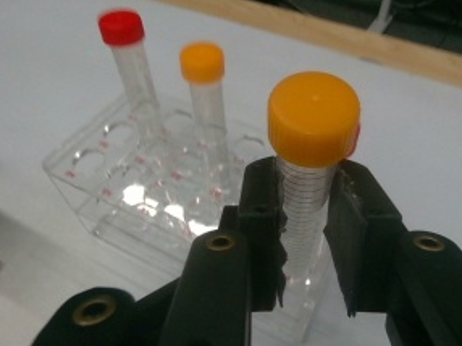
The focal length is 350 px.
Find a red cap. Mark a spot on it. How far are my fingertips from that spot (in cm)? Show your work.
Where the fingertips would meet: pixel (297, 189), depth ≈ 11.2 cm
Red cap: pixel (120, 26), depth ≈ 16.9 cm
Forward = object depth - fingertip depth = 16.9 - 11.2 = 5.7 cm
Right of the fingertips ≈ -8.1 cm
Down from the fingertips ≈ -7.6 cm
Total distance = √(forward² + right² + down²) = √(5.7² + (-8.1)² + (-7.6)²) = 12.5 cm
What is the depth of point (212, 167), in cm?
18.7
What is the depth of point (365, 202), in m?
0.076
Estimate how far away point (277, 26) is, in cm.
46.0
